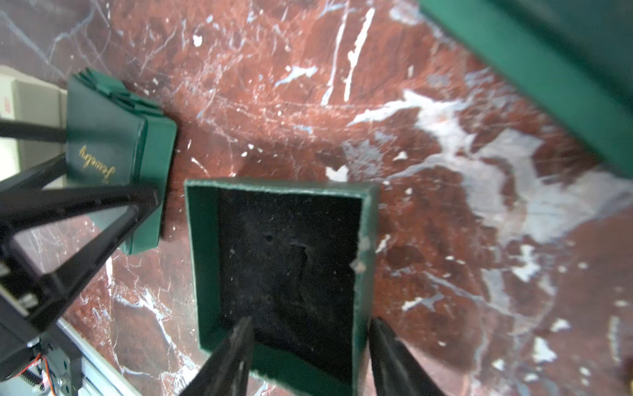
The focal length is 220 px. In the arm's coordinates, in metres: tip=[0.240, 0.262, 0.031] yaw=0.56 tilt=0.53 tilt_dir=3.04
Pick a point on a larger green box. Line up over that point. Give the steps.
Larger green box: pixel (547, 68)
Spot straight below the gripper: (325, 302)
Error right in the image ≈ 0.062 m
Error up in the image ≈ 0.084 m
Image right, in the arm's axes = (cos(yaw), sin(yaw)) = (cos(0.56), sin(0.56)) = (0.847, 0.531)
Image up, in the arm's axes = (-sin(yaw), cos(yaw)) = (-0.531, 0.847)
Move = error right · image right + error up · image up = 0.062 · (0.847, 0.531) + 0.084 · (-0.531, 0.847) = (0.008, 0.104) m
New position = tip + move = (0.240, 0.262) + (0.008, 0.104) = (0.248, 0.366) m
Length of the move = √(0.008² + 0.104²) = 0.104 m
Lined up before moving (within 0.02 m)? 0.104 ≥ 0.02, so no
